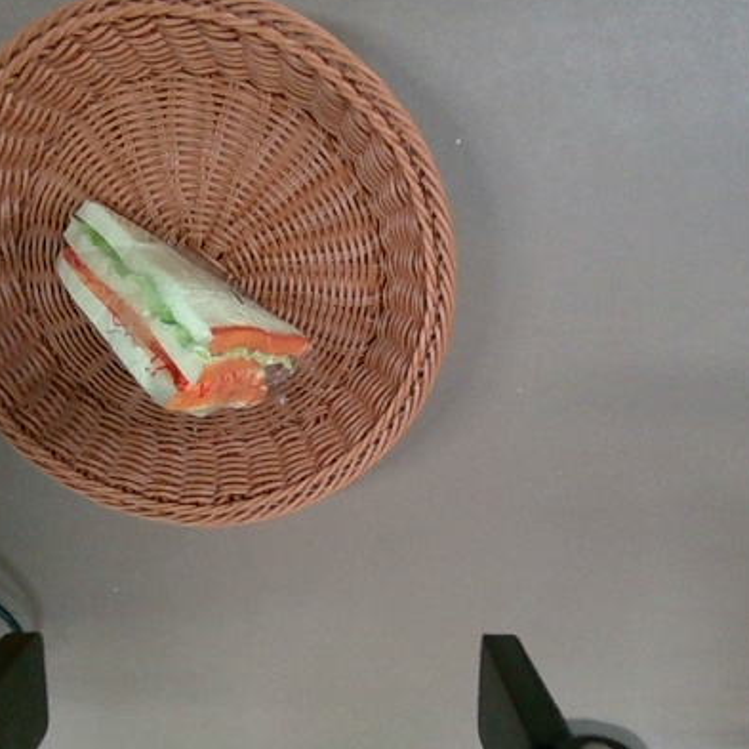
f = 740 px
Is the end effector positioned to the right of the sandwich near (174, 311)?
Yes.
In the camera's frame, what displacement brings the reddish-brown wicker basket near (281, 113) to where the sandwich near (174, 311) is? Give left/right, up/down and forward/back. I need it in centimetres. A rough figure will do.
left: 5 / down: 11 / back: 5
